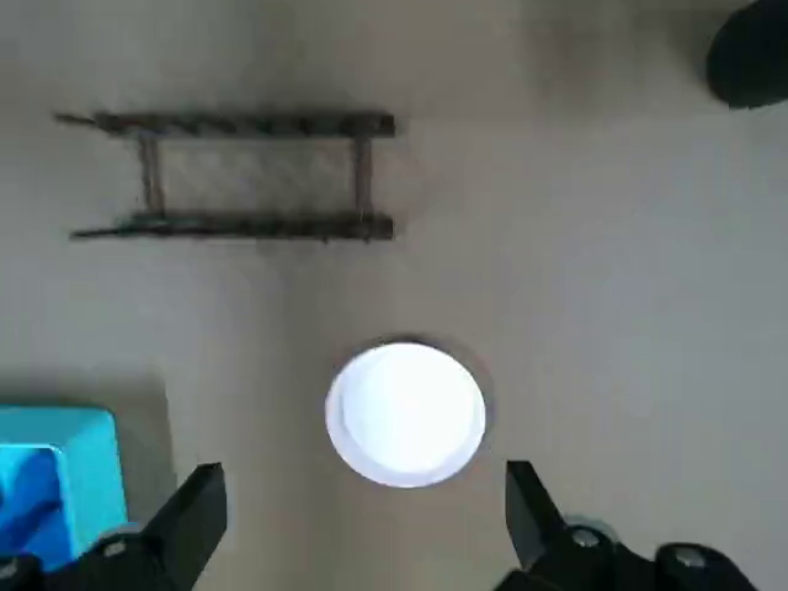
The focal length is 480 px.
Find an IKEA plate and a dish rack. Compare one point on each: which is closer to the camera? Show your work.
IKEA plate: pixel (404, 414), depth ~ 57.9 cm
Dish rack: pixel (240, 176), depth ~ 52.5 cm
Compare the depths: 52.5 < 57.9
Closer to the camera: dish rack
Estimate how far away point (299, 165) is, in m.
0.519
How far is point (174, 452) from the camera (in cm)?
60.7
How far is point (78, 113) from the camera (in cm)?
52.0
